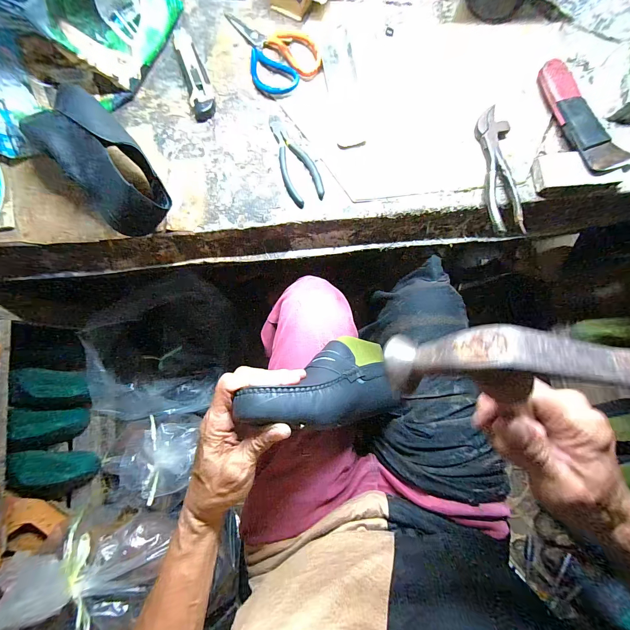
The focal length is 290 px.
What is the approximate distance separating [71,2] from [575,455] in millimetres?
715

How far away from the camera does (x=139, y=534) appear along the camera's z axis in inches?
23.14

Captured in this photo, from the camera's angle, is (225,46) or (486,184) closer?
(486,184)

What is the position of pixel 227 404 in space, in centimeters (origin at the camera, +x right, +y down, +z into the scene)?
(-8.4, 8.6, 28.2)

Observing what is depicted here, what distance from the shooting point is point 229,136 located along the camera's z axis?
45.5 centimetres

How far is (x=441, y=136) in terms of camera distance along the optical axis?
0.434 meters

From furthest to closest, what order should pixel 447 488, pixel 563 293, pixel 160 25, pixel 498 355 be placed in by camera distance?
pixel 563 293 → pixel 160 25 → pixel 447 488 → pixel 498 355

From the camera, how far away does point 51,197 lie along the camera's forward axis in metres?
0.444

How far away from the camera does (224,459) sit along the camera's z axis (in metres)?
0.281

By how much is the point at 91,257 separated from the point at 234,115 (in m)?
0.321

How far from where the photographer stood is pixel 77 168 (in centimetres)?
38.2

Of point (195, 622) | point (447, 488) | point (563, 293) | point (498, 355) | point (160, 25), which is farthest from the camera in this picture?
point (563, 293)

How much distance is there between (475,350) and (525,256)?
0.648 meters

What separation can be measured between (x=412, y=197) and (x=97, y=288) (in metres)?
0.757

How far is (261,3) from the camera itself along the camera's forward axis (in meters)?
0.487

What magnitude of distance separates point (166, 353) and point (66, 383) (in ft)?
0.783

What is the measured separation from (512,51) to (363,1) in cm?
24.5

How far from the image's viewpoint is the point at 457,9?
46.8 cm

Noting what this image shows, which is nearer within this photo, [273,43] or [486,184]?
[486,184]

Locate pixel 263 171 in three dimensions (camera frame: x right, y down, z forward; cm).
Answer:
(-7.8, -21.8, 44.5)

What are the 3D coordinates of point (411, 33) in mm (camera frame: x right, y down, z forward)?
(150, -440, 460)

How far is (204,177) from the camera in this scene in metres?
0.446
